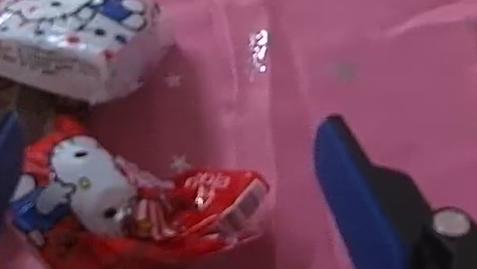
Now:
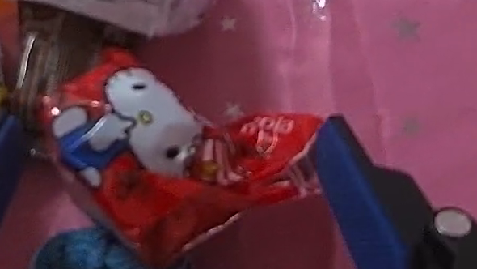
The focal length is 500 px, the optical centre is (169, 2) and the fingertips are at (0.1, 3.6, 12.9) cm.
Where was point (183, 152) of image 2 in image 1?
[121, 212]
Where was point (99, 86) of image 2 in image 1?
[45, 155]
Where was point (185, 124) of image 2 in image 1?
[121, 187]
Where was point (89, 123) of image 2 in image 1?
[36, 189]
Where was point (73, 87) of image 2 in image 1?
[29, 153]
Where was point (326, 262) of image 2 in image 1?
out of view
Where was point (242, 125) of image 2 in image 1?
[186, 179]
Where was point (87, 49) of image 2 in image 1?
[42, 115]
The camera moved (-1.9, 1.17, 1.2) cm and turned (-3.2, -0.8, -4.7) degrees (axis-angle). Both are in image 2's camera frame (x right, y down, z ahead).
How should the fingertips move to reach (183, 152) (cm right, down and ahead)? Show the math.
Same point in image 1: (121, 212)
Lens distortion: too large to triangulate
Estimated depth ≈ 11.1 cm
Right of the camera ≈ 0.3 cm
Down from the camera ≈ 3.5 cm
From the fingertips = (right, down, depth) − fingertips = (0.3, 3.5, 11.1) − (0.1, 3.6, 12.9) = (0.2, -0.1, -1.8) cm
Would closing now pinch that exact spot? yes
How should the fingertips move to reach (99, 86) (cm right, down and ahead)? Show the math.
Same point in image 1: (45, 155)
Lens distortion: too large to triangulate
Estimated depth ≈ 12.4 cm
Right of the camera = (x − centre x) × depth ÷ focal length = (99 − 169) × 12.4 ÷ 500 = -1.7 cm
Down from the camera = (y − centre y) × depth ÷ focal length = (86 − 2) × 12.4 ÷ 500 = 2.1 cm
From the fingertips = (right, down, depth) − fingertips = (-1.7, 2.1, 12.4) − (0.1, 3.6, 12.9) = (-1.8, -1.5, -0.5) cm
Would closing now pinch that exact spot? maybe
